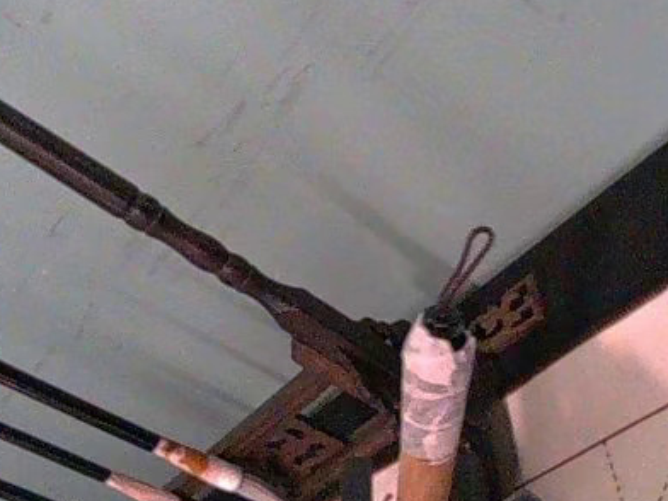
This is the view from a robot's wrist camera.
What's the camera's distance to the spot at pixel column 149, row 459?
I'd estimate 547 millimetres.
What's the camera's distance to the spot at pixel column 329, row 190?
I'd estimate 387 millimetres.
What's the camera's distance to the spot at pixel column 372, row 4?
I'd estimate 320 millimetres.
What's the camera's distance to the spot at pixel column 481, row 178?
I'd estimate 377 millimetres.
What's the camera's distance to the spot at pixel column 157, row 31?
I'd estimate 333 millimetres.
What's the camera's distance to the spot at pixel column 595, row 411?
I'd estimate 290 millimetres.
